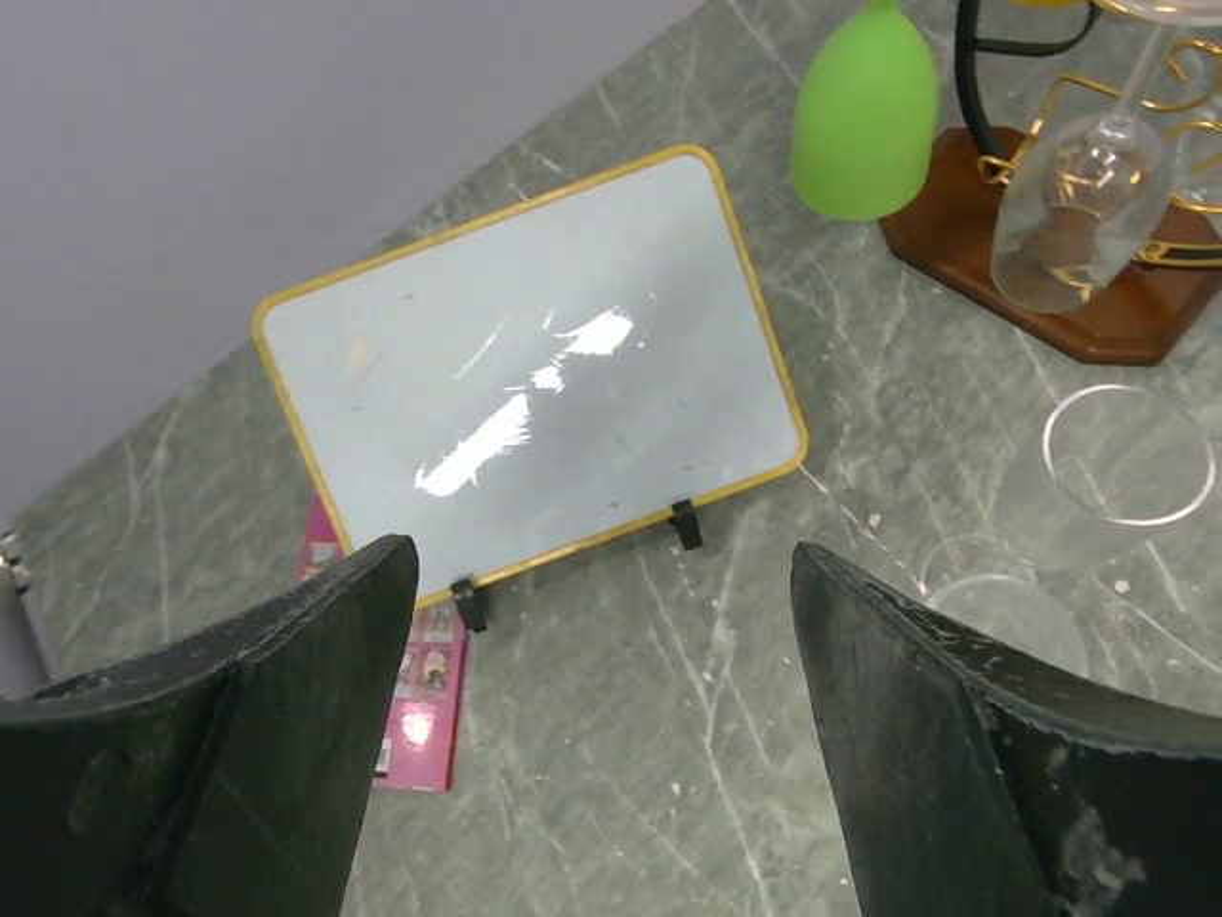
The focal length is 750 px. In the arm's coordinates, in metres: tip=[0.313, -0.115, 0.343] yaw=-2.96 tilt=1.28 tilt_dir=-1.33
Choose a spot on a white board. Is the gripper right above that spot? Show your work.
White board: at (506, 390)
Where the gripper would land: (722, 708)
Gap right in the picture ≈ -0.116 m
Gap up in the picture ≈ 0.180 m
Picture right, in the arm's axes = (cos(yaw), sin(yaw)) = (cos(-2.96), sin(-2.96)) = (-0.984, -0.181)
Picture up, in the arm's axes = (-sin(yaw), cos(yaw)) = (0.181, -0.984)
Move = gap right * picture right + gap up * picture up = -0.116 * (-0.984, -0.181) + 0.180 * (0.181, -0.984) = (0.147, -0.156) m
New position = tip + move = (0.313, -0.115) + (0.147, -0.156) = (0.460, -0.271) m
Length of the move = sqrt(0.147^2 + (-0.156)^2) = 0.214 m
Lined up (within 0.02 m)? 0.214 >= 0.02, so no
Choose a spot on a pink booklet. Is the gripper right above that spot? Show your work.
Pink booklet: at (422, 725)
Where the gripper would land: (722, 708)
Gap right in the picture ≈ -0.189 m
Gap up in the picture ≈ -0.009 m
Picture right, in the arm's axes = (cos(yaw), sin(yaw)) = (cos(-2.96), sin(-2.96)) = (-0.984, -0.181)
Picture up, in the arm's axes = (-sin(yaw), cos(yaw)) = (0.181, -0.984)
Move = gap right * picture right + gap up * picture up = -0.189 * (-0.984, -0.181) + (-0.009) * (0.181, -0.984) = (0.184, 0.043) m
New position = tip + move = (0.313, -0.115) + (0.184, 0.043) = (0.497, -0.072) m
Length of the move = sqrt(0.184^2 + 0.043^2) = 0.189 m
Lined up (within 0.02 m)? 0.189 >= 0.02, so no
